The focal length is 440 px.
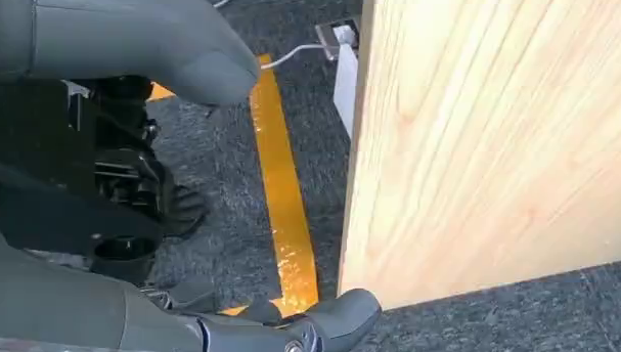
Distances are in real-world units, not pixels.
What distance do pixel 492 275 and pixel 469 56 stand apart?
497 mm

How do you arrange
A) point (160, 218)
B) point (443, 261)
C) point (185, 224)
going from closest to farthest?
point (160, 218) → point (443, 261) → point (185, 224)

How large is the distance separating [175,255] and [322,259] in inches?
10.15

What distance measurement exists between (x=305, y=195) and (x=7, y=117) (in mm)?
610

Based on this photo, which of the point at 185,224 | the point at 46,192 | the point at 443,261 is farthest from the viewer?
the point at 185,224

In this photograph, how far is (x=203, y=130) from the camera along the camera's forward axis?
35.15 inches

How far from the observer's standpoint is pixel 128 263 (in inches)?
14.62

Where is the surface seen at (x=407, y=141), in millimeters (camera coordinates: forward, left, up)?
(303, -63, 22)

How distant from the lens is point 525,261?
633 millimetres

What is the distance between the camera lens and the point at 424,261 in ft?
1.76

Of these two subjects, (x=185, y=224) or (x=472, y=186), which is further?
(x=185, y=224)

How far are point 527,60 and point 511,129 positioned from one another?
7.0 cm

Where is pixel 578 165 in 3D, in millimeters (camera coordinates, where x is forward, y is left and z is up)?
(398, -224, 9)

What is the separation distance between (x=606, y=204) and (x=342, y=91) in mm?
495

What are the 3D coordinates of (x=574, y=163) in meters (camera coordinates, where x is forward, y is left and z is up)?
(0.393, -0.218, 0.010)

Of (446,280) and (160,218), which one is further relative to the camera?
(446,280)

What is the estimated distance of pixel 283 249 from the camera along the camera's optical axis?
2.522 feet

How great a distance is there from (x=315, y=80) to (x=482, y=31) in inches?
29.36

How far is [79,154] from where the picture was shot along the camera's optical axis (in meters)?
0.28

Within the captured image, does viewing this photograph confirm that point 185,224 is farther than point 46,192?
Yes

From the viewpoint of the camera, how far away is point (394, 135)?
0.960ft

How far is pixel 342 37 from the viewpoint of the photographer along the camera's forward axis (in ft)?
3.31

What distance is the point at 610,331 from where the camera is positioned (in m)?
0.71
